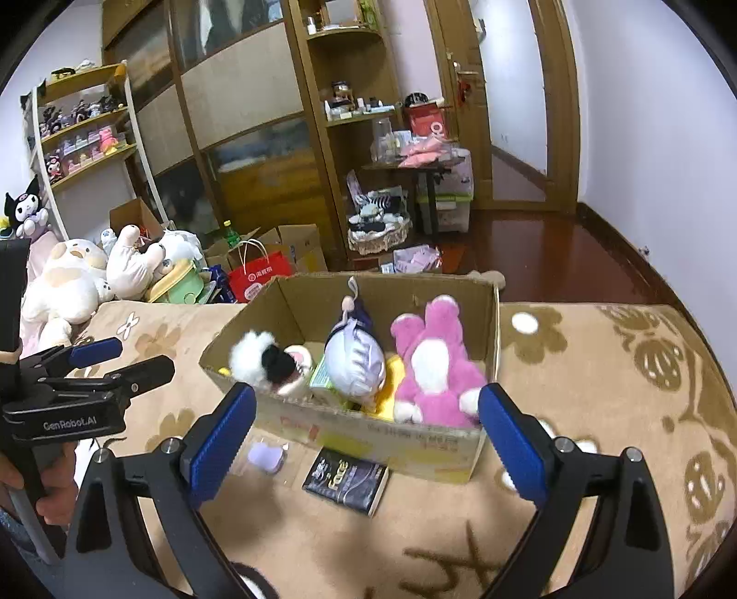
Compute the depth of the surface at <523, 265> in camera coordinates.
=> 1201 millimeters
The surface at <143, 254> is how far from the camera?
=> 738 millimeters
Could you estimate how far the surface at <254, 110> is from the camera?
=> 1002 millimeters
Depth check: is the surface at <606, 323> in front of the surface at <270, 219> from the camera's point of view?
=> Yes
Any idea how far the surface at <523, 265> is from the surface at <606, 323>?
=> 1040 millimeters
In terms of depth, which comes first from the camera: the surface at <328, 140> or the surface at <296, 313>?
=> The surface at <296, 313>
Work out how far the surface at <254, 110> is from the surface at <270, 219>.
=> 603 millimeters
